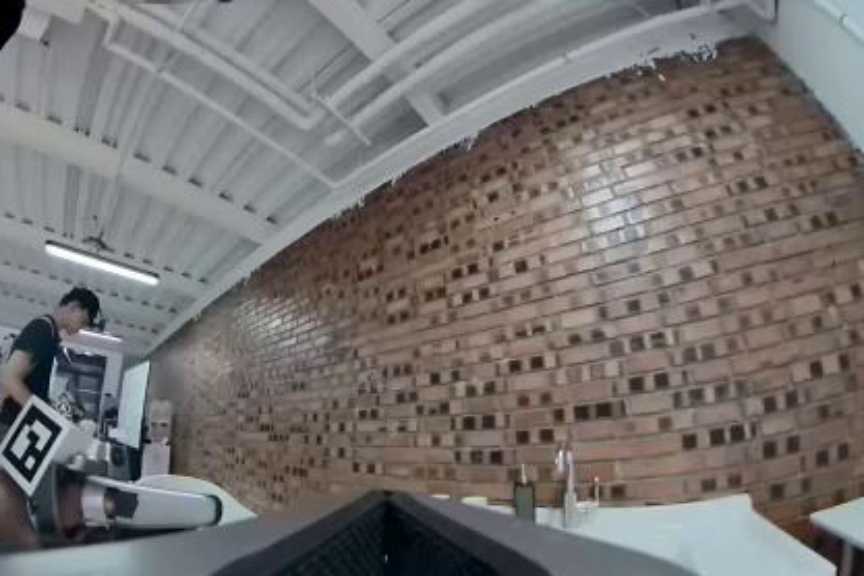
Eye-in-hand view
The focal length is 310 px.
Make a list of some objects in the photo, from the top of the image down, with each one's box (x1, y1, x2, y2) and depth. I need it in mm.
1. chrome faucet: [555, 443, 578, 528]; 862 mm
2. dark soap bottle: [514, 464, 537, 524]; 813 mm

